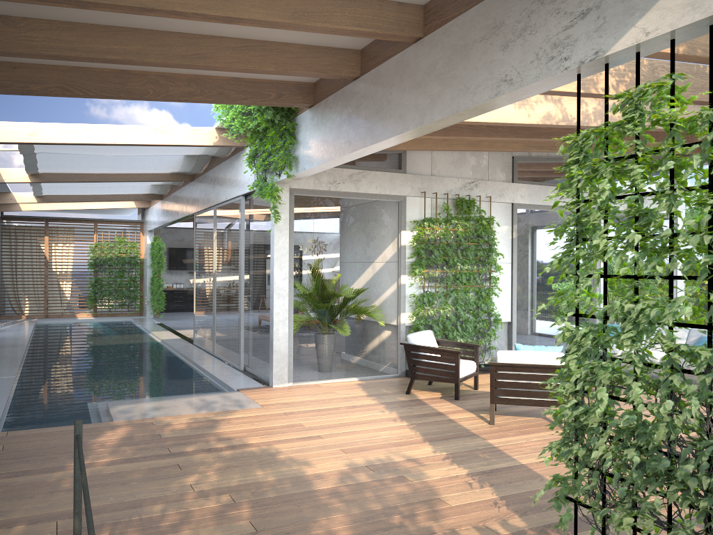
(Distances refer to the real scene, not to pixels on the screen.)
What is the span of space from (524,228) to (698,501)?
24.7ft

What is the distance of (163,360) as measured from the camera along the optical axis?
36.2 ft

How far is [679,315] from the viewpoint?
2.83m

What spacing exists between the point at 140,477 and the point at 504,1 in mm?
4230

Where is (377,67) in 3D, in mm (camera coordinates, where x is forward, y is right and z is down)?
(5560, 185, -1803)

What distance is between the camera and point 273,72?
561 centimetres

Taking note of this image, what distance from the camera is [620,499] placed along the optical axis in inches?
129

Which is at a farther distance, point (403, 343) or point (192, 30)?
point (403, 343)

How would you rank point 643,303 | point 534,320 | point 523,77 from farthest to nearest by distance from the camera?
point 534,320 > point 523,77 > point 643,303

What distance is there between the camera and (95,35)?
4.89m

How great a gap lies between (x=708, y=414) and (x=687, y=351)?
291 millimetres

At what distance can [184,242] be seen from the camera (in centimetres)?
2257

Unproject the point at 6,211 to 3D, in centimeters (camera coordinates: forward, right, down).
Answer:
(1740, -986, -158)

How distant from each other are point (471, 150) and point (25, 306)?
52.2 feet

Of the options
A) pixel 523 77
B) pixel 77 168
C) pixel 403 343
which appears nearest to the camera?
pixel 523 77

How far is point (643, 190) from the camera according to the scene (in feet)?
10.1

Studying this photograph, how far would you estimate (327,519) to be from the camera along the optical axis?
3.89 m

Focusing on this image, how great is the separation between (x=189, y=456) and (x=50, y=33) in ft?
11.6

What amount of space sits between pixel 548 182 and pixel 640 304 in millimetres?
7639

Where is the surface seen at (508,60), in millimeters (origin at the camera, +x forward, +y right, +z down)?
(3940, 971, -1317)

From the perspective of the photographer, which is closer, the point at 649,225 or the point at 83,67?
the point at 649,225

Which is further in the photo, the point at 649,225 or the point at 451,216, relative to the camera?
the point at 451,216

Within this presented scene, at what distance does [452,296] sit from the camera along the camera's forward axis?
913 cm
